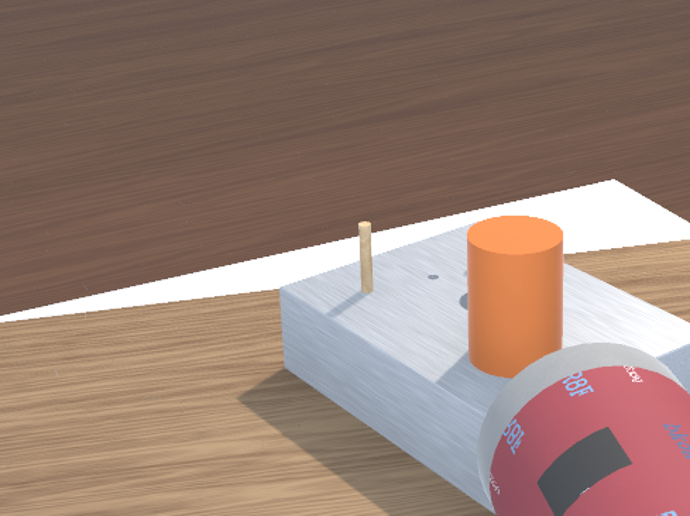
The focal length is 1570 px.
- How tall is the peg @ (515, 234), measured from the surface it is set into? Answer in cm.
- around 4 centimetres
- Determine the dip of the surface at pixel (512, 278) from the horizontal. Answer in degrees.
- around 90°
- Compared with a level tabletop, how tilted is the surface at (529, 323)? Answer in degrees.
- around 90°
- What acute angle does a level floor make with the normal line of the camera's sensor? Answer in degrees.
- around 25°
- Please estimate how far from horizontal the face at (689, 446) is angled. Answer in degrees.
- around 14°
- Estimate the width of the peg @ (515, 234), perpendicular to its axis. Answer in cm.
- around 3 centimetres
